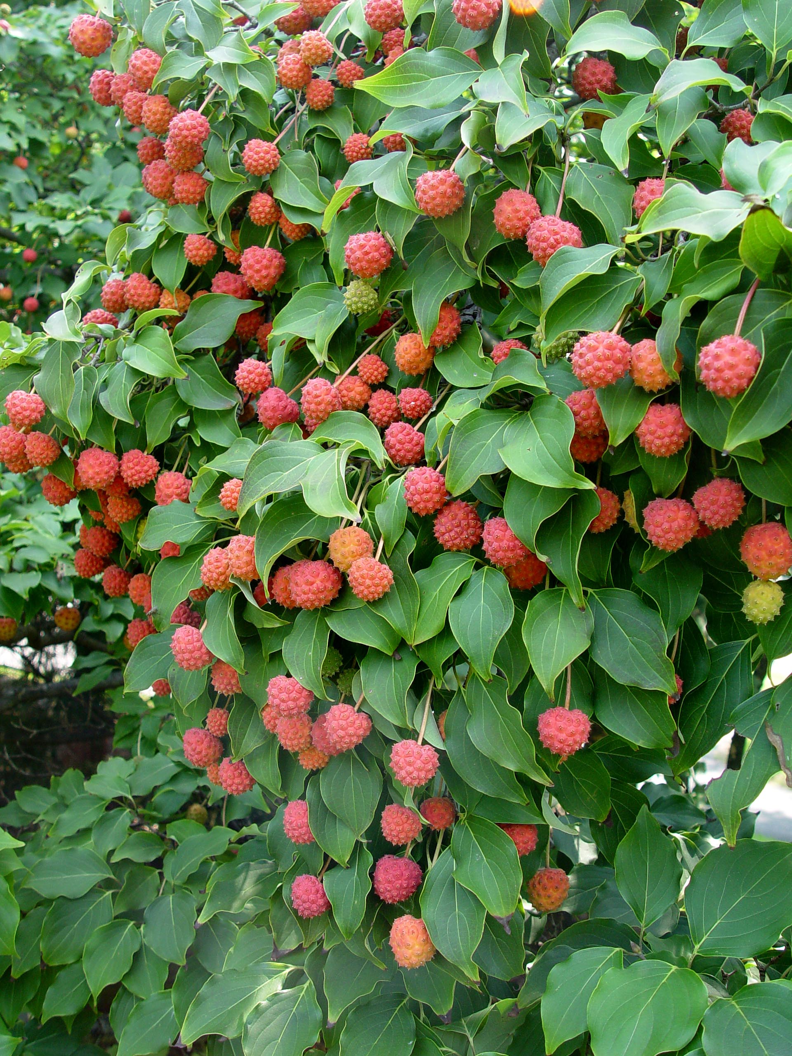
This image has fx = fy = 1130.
Verify: width of the fruit with bumpy skin at x=728, y=366 > 3.5 centimeters?
no
Which is farther away in this picture, the fruit with bumpy skin at x=728, y=366 or the green leaf at x=452, y=915?
green leaf
